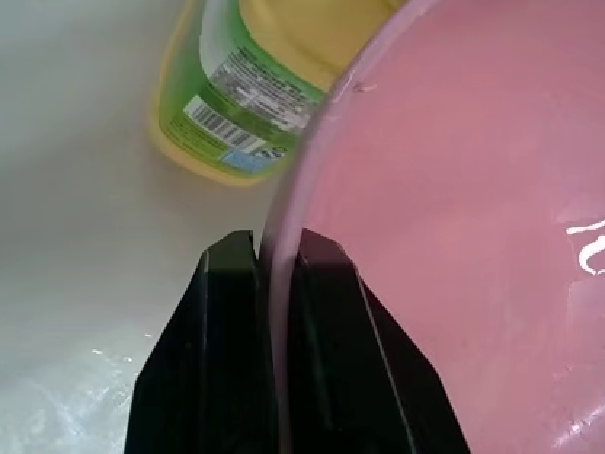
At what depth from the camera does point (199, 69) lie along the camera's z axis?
17.2 centimetres

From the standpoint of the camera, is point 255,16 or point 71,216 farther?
point 71,216

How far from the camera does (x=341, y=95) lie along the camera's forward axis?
0.08 m

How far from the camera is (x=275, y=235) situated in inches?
3.08

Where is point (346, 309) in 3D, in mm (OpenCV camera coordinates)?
(5, 10, 72)

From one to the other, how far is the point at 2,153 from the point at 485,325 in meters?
0.19

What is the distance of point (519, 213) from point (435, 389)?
0.09 meters

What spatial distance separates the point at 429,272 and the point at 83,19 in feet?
0.62

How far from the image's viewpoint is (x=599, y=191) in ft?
0.49

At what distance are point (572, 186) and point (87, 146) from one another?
0.18 meters

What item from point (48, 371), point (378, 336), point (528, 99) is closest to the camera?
point (378, 336)

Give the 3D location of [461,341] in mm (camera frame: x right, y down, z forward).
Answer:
(38, 27, 143)

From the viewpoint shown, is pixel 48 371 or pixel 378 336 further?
pixel 48 371

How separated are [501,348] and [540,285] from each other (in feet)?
0.06

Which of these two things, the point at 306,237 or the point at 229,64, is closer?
the point at 306,237

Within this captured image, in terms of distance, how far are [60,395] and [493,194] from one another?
17.4cm

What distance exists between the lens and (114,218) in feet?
0.76

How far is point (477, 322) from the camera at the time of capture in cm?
14.5

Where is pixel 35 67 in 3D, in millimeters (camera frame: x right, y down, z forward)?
(-111, -67, 226)

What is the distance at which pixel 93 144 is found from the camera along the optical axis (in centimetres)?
23.2

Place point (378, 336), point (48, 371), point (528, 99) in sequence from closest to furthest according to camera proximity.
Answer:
point (378, 336) → point (528, 99) → point (48, 371)

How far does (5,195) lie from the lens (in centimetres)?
21.6

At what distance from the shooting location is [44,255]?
0.22 metres
